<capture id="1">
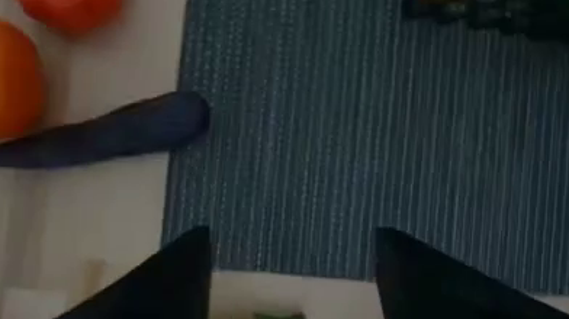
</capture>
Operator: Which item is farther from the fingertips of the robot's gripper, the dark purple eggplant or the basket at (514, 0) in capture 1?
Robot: the basket
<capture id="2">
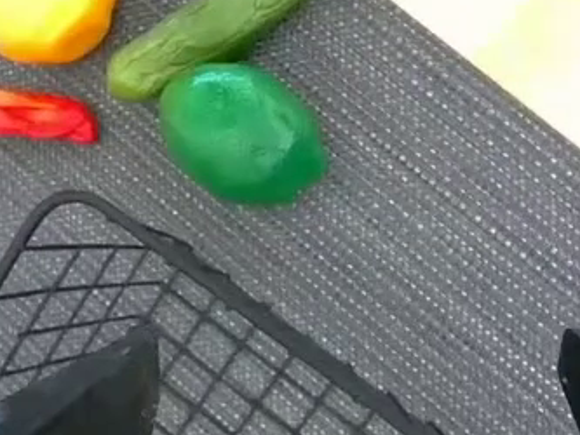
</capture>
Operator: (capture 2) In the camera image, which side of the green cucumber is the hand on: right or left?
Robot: right
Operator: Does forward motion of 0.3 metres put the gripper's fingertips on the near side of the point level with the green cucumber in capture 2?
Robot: no
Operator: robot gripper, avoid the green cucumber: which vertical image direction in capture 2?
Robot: down
